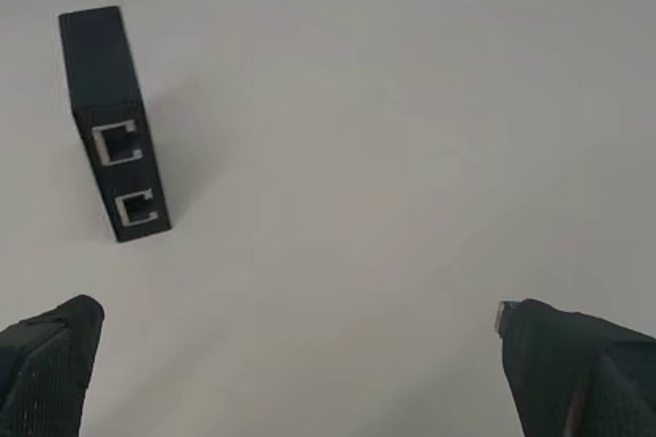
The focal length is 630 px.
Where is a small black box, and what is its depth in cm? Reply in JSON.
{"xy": [108, 106], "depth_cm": 16.1}
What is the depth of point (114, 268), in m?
0.186
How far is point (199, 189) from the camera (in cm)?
20.2
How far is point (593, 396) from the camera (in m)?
0.073
